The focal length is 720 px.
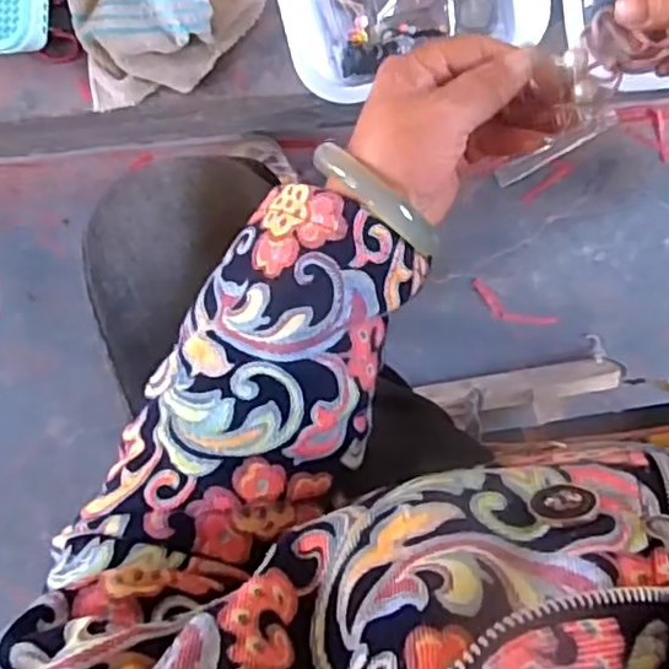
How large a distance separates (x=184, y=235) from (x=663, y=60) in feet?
0.806

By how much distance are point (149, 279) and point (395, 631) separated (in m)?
0.217

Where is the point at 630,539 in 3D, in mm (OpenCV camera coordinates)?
(99, 66, 247)

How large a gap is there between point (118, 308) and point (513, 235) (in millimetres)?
549

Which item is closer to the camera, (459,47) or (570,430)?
(459,47)

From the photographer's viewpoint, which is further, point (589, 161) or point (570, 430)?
point (589, 161)

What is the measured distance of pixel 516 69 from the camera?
318mm

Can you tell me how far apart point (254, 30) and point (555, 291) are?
0.439 meters

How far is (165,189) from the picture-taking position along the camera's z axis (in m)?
0.374

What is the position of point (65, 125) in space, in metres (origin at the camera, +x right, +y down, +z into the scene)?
(-0.272, -0.216, 0.706)

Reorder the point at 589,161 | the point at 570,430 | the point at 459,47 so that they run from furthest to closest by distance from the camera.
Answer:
1. the point at 589,161
2. the point at 570,430
3. the point at 459,47

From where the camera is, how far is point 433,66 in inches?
12.64

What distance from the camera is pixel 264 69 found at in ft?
2.149

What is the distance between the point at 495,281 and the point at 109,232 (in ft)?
1.750

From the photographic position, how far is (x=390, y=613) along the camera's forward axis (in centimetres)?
23.7

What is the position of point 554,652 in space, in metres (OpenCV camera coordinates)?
(0.049, 0.069, 0.169)

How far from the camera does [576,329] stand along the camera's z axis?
2.680 ft

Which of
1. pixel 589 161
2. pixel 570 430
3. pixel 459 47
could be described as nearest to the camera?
pixel 459 47

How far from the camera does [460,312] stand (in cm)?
83.4

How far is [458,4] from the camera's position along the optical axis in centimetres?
58.8

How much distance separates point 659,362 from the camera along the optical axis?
32.04 inches

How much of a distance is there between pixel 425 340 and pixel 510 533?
1.953ft
